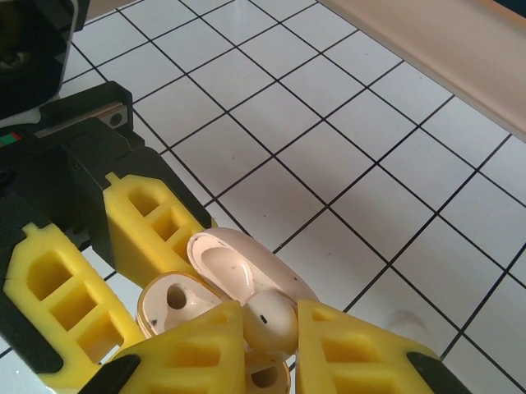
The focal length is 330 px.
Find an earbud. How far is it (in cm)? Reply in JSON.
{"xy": [275, 320], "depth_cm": 8.2}
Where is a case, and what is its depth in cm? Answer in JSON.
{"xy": [177, 300], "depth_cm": 10.3}
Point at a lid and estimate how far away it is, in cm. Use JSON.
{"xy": [234, 263], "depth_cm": 10.0}
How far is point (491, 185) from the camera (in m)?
0.435
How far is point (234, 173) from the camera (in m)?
0.424
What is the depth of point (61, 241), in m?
0.093
